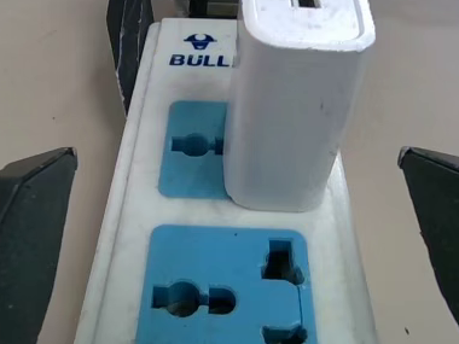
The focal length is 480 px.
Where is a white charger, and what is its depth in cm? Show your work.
Position in the image: (295, 80)
Endpoints: (234, 72), (356, 84)
Size in the image = sqrt((356 - 234)**2 + (84 - 72)**2) = 123 px
True size ~ 2.3 cm
Depth = focal length * true size / size in the image = 480 * 2.3 / 123 = 9.0 cm
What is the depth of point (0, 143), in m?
0.18
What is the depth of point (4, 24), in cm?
23.6
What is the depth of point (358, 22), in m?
0.09
